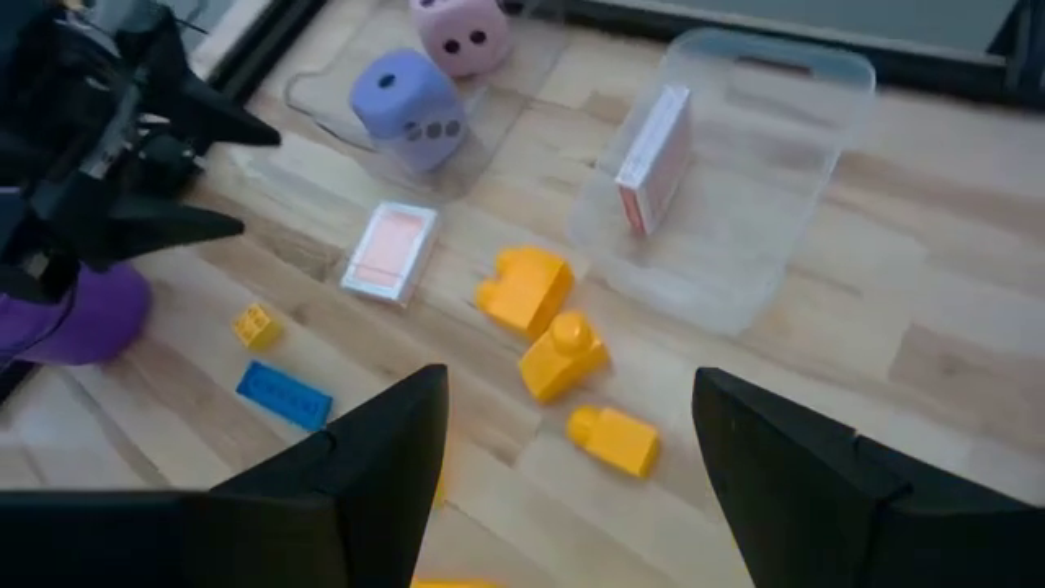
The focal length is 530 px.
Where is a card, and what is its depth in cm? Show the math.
Location: (389, 250)
Edge pixels: (371, 295), (410, 204)
Size in pixels = √((410 − 371)² + (295 − 204)²) = 99 px
Actual size ≈ 9.3 cm
Distance from the camera = focal length × actual size / size in pixels = 530 × 9.3 / 99 = 49.8 cm
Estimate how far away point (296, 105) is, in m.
0.635
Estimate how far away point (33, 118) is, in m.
0.265
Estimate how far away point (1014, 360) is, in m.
0.321
